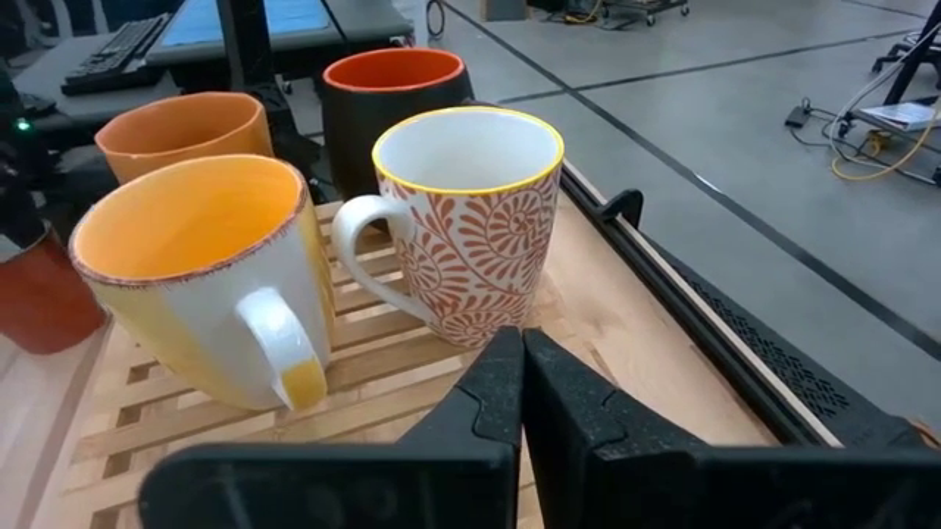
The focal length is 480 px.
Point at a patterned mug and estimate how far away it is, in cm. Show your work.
Pixel: (468, 159)
Endpoints: (416, 317), (478, 107)
Size in the image = √((478 − 416)² + (317 − 107)²) = 219 px
Actual size ≈ 11.2 cm
Depth = focal length × actual size / size in the image = 480 × 11.2 / 219 = 24.5 cm
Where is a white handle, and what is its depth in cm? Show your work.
Pixel: (299, 382)
Endpoints: (256, 291), (311, 404)
Size in the image = √((311 − 256)² + (404 − 291)²) = 126 px
Actual size ≈ 4.7 cm
Depth = focal length × actual size / size in the image = 480 × 4.7 / 126 = 17.9 cm
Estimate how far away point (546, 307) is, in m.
0.28
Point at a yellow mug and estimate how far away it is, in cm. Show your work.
Pixel: (197, 249)
Endpoints: (180, 164), (228, 403)
Size in the image = √((228 − 180)² + (403 − 164)²) = 244 px
Actual size ≈ 11.0 cm
Depth = focal length × actual size / size in the image = 480 × 11.0 / 244 = 21.6 cm
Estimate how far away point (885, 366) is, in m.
1.48
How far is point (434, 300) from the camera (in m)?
0.23
